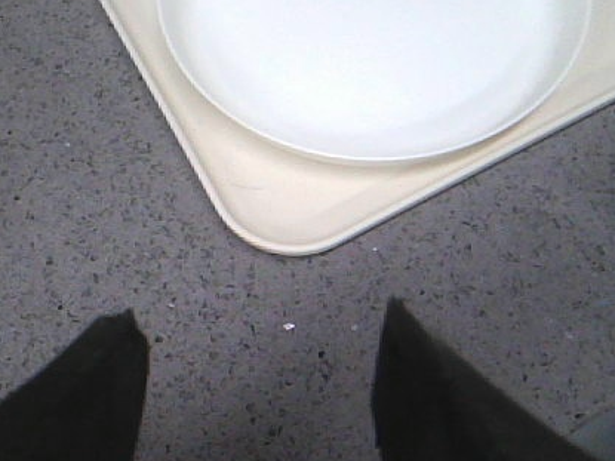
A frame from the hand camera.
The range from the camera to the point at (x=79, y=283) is 28 centimeters.
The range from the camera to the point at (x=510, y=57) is 32 centimeters.
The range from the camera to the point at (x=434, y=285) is 28 centimeters.
